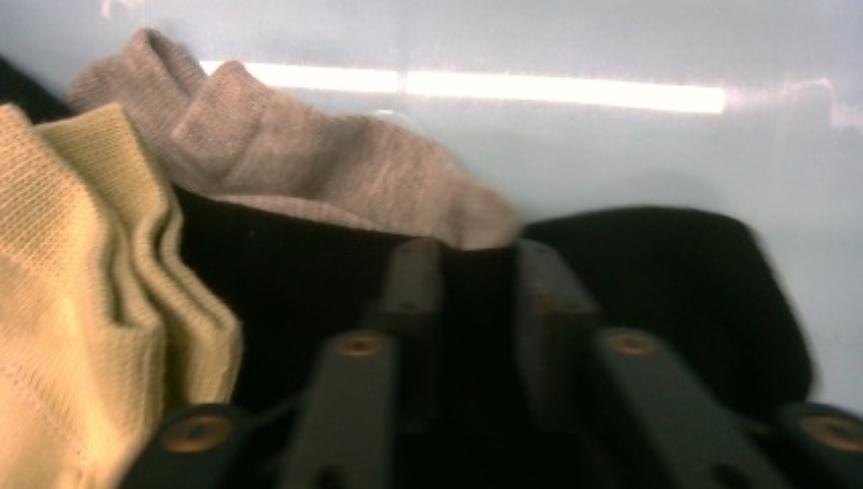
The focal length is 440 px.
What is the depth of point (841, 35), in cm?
10.3
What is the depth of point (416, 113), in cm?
11.7
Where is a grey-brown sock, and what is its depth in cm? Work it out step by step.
Position in the image: (326, 161)
Endpoints: (82, 74), (508, 242)
Apparent size = sqrt((508 - 82)^2 + (242 - 74)^2) = 458 px
True size: about 10.9 cm
Depth = focal length * true size / apparent size = 440 * 10.9 / 458 = 10.5 cm
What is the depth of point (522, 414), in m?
0.098
